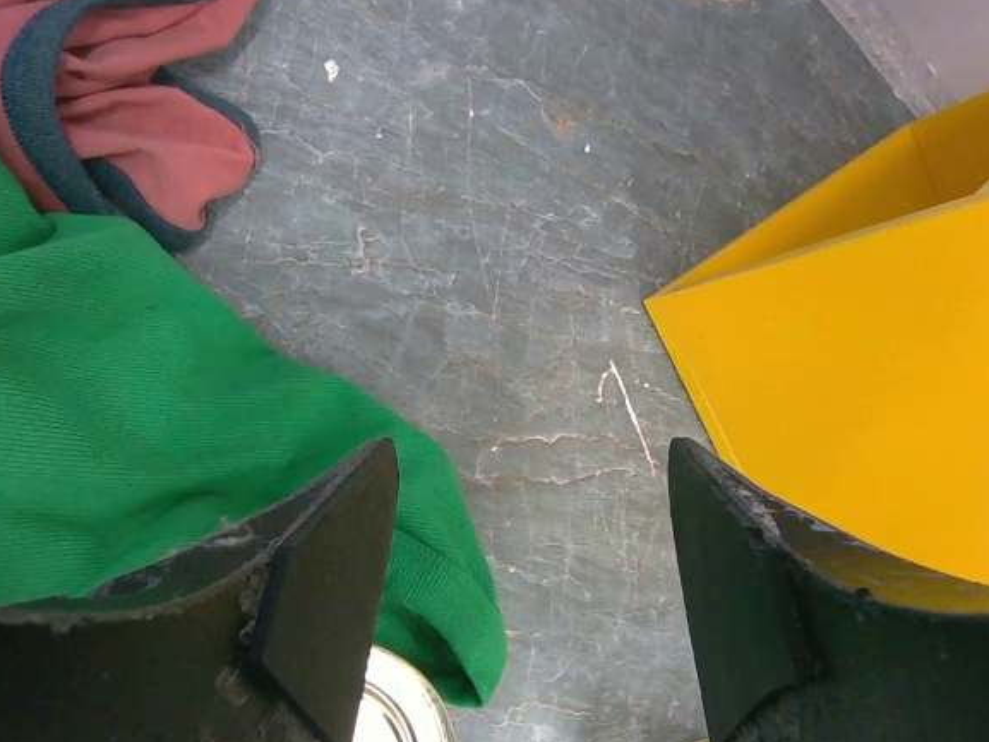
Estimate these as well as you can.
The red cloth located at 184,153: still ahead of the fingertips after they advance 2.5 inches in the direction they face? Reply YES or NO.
YES.
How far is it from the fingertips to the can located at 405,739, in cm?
approx 9.8 centimeters
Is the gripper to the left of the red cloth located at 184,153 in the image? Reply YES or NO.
NO.
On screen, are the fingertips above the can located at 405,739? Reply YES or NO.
YES.
